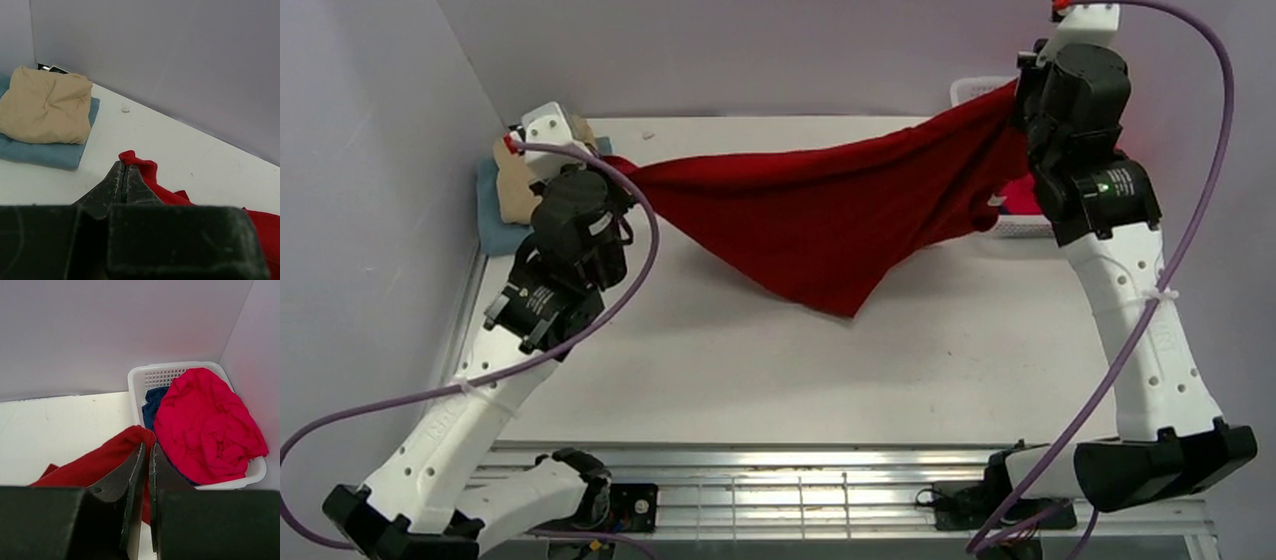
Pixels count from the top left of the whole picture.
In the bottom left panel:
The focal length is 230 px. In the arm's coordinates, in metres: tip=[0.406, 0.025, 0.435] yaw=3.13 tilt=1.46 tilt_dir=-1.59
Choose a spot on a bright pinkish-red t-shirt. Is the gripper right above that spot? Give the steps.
Bright pinkish-red t-shirt: pixel (207, 426)
Going straight down, the gripper lands at: (148, 448)
Offset right in the image ≈ 0.144 m
Offset up in the image ≈ 0.224 m
Image right, in the arm's axes = (cos(yaw), sin(yaw)) = (cos(3.13), sin(3.13)) = (-1.000, 0.012)
Image up, in the arm's axes = (-sin(yaw), cos(yaw)) = (-0.012, -1.000)
Move = offset right × image right + offset up × image up = 0.144 × (-1.000, 0.012) + 0.224 × (-0.012, -1.000) = (-0.147, -0.222) m
Goal = tip + move = (0.406, 0.025) + (-0.147, -0.222) = (0.259, -0.197) m
Length of the move = √((-0.147)² + (-0.222)²) = 0.266 m
Lined up (within 0.02 m)? 0.266 ≥ 0.02, so no
